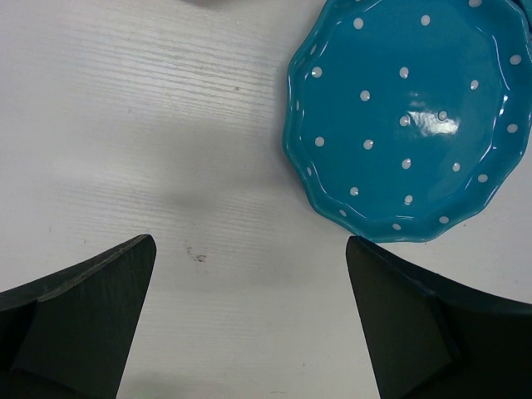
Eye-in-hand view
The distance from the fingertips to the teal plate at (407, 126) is 17 centimeters.
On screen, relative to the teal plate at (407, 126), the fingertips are lower.
